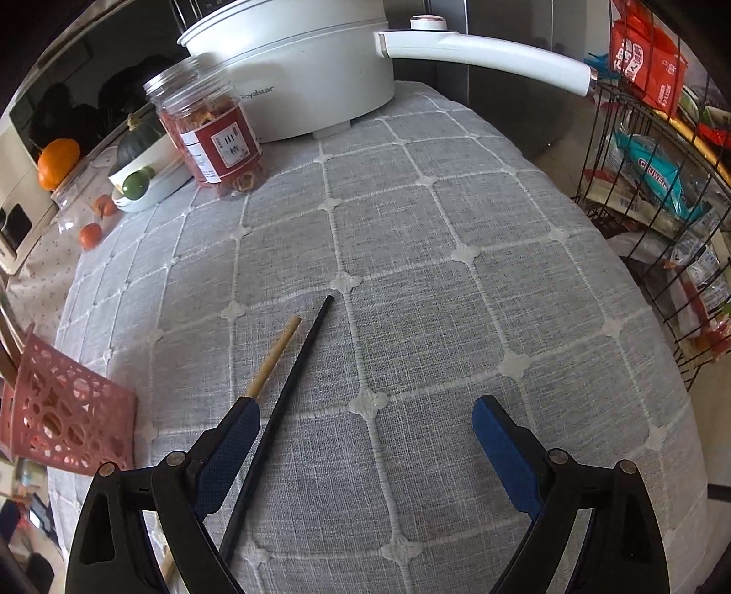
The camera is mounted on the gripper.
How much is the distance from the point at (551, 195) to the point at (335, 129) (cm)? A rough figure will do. 21
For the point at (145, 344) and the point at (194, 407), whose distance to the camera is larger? point at (145, 344)
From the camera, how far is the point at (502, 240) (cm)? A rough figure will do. 15
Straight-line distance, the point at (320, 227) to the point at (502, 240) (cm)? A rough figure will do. 12
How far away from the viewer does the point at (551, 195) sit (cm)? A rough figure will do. 16
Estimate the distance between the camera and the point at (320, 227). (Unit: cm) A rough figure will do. 18
